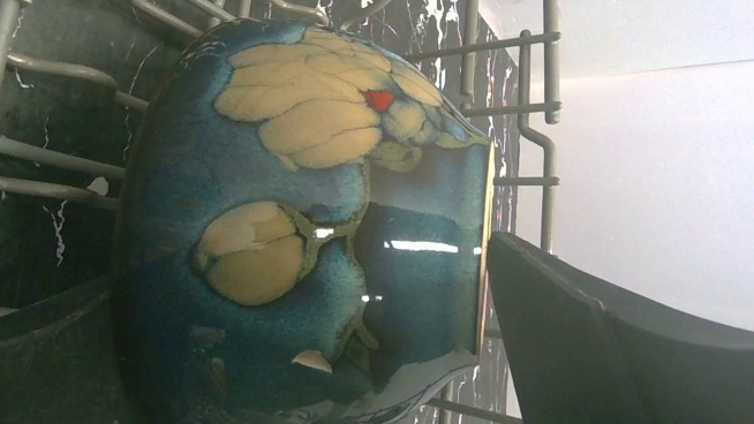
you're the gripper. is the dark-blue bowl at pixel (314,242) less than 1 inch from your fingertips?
No
